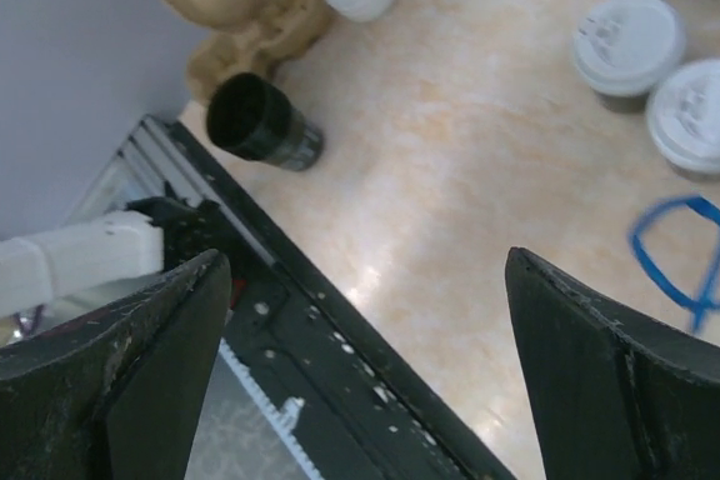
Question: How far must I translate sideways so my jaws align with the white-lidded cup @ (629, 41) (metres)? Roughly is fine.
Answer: right by 0.21 metres

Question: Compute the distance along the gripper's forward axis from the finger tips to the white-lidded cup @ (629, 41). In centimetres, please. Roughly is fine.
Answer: 30 centimetres

